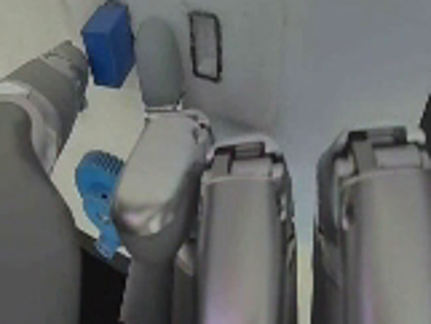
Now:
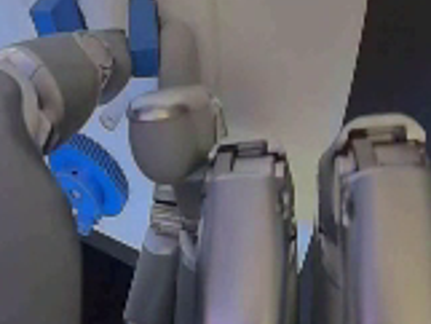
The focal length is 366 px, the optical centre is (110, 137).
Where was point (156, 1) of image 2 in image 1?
[221, 32]
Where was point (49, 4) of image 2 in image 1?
[104, 24]
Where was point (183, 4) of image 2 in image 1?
[250, 38]
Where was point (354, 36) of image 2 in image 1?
[424, 88]
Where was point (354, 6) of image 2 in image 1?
[428, 58]
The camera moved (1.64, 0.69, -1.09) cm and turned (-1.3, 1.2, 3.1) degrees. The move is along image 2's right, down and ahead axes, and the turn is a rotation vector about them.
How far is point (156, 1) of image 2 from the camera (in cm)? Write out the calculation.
Same point in image 1: (221, 32)
Lens distortion: too large to triangulate
Estimated depth: about 13.1 cm
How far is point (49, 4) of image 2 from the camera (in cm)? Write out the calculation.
Same point in image 1: (104, 24)
Lens distortion: too large to triangulate
Estimated depth: about 13.9 cm
